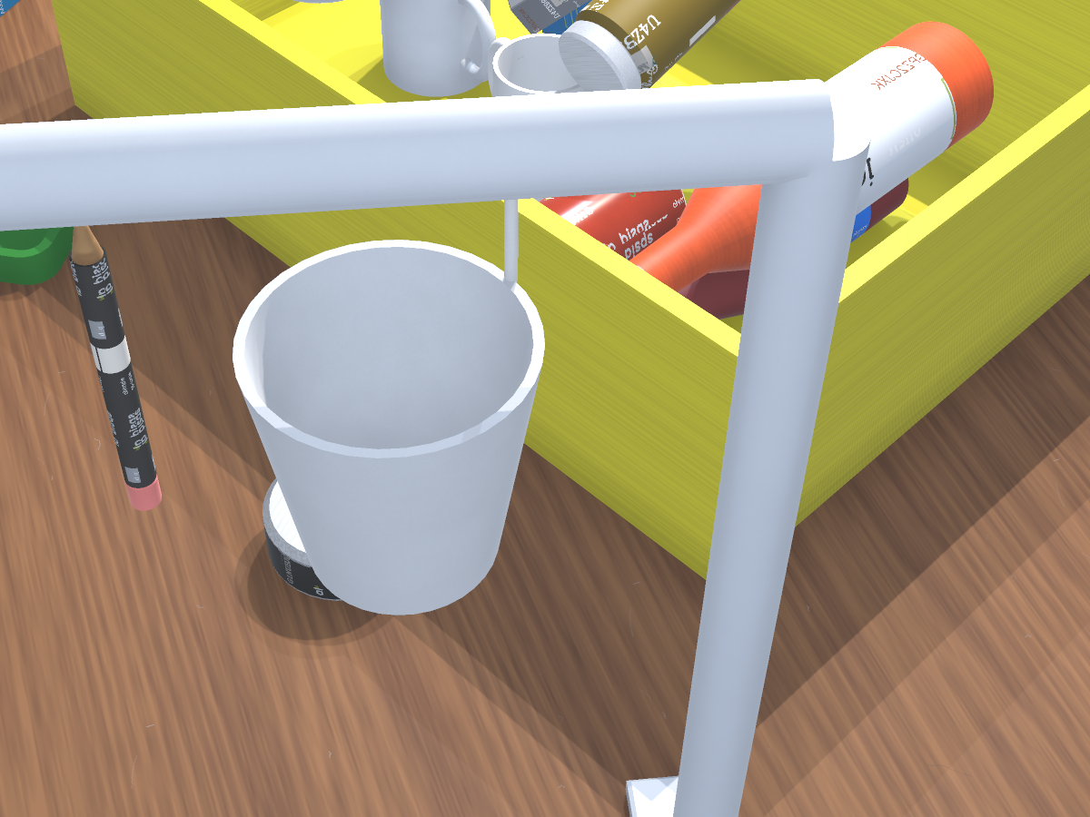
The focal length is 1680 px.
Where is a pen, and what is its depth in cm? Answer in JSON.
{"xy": [114, 368], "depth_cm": 45.8}
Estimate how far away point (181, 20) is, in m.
1.01
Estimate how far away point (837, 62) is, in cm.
117.9
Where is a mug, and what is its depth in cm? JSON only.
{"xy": [436, 44], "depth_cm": 116.5}
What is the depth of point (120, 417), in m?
0.47
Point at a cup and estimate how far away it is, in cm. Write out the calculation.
Location: (393, 385)
Edges: (347, 245), (481, 580)
Size in the image = √((481 − 347)² + (580 − 245)²) = 361 px
Actual size ≈ 10.2 cm
Depth = focal length × actual size / size in the image = 1680 × 10.2 / 361 = 47.5 cm
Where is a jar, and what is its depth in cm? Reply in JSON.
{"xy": [634, 40], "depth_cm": 100.4}
